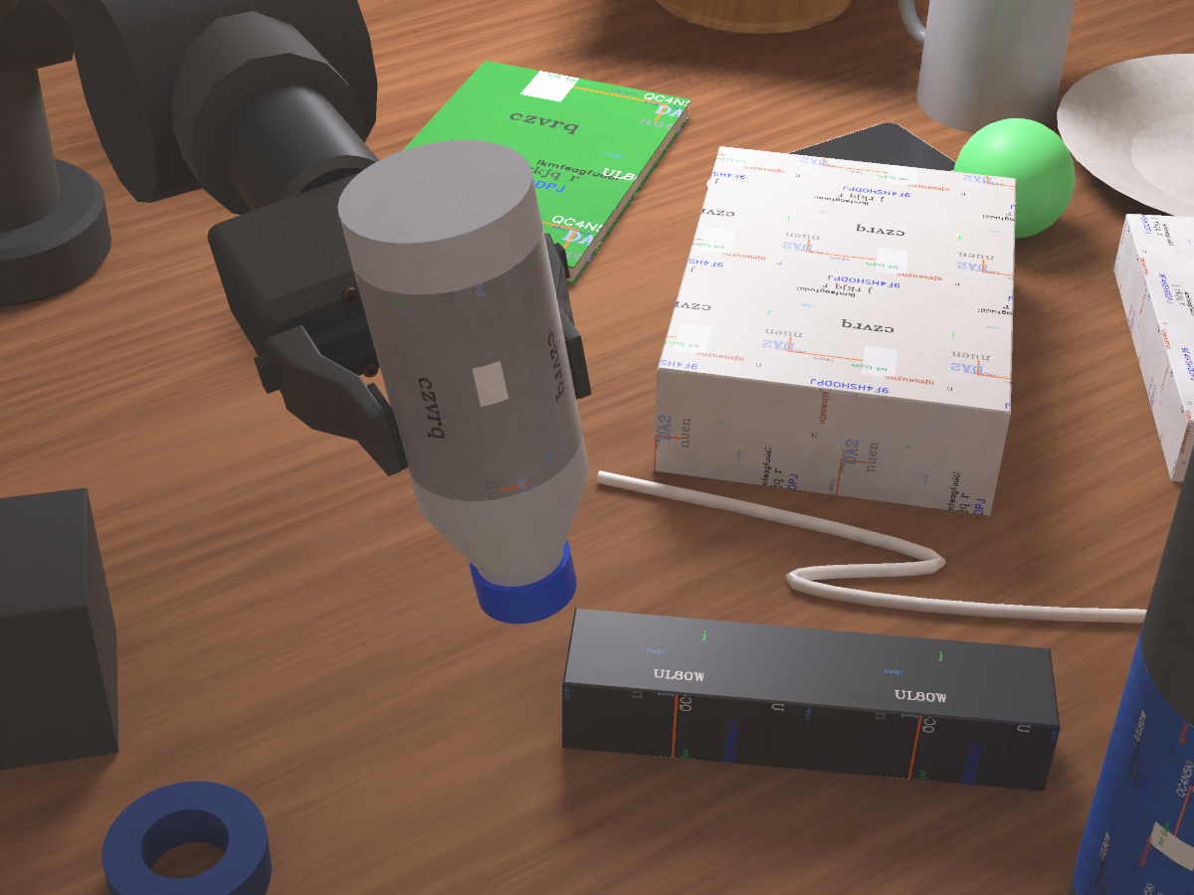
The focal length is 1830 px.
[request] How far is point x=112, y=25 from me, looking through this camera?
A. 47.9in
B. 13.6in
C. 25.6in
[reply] C. 25.6in
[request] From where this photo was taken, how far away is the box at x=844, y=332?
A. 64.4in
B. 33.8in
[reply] B. 33.8in
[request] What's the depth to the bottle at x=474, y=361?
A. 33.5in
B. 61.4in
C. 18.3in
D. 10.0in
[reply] C. 18.3in
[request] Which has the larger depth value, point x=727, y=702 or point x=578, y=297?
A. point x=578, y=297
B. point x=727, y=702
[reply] A. point x=578, y=297
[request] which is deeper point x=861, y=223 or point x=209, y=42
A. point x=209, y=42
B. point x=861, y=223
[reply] B. point x=861, y=223
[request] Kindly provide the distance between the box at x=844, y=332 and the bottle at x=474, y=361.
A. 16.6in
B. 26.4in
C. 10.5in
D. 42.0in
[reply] A. 16.6in
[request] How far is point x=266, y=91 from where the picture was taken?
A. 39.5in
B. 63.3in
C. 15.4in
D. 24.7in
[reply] D. 24.7in
